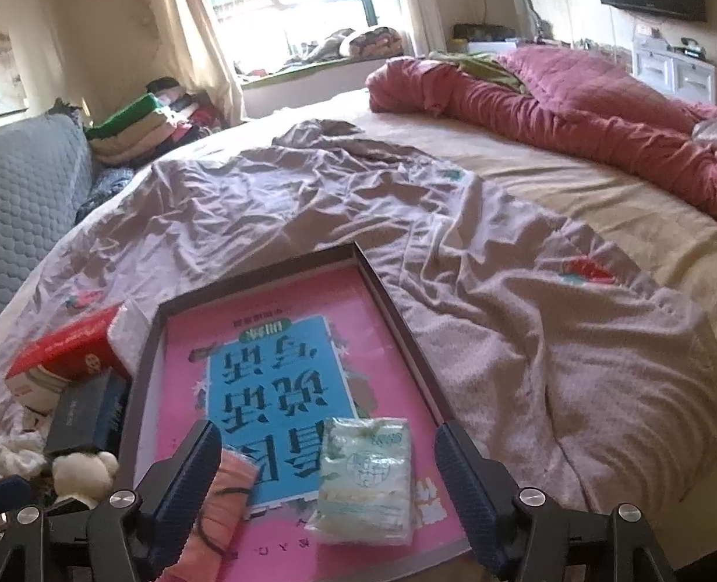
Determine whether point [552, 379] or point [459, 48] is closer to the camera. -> Point [552, 379]
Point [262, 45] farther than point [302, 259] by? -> 2416 millimetres
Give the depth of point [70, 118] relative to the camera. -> 1267 millimetres
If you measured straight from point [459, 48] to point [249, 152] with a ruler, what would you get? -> 2666 millimetres
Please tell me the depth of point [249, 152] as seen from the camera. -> 869 millimetres
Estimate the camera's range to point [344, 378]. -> 262 millimetres
